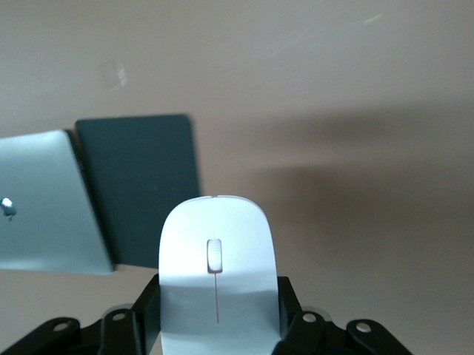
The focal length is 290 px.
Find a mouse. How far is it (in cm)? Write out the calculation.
Position in the image: (218, 266)
Endpoints: (158, 278), (276, 273)
Apparent span = √((276 - 158)² + (278 - 273)²) = 118 px
Actual span ≈ 5.7 cm
Distance from the camera = focal length × actual span / apparent span = 290 × 5.7 / 118 = 14.0 cm
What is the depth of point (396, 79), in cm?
24.4
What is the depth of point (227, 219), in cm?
14.3
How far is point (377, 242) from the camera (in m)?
0.299
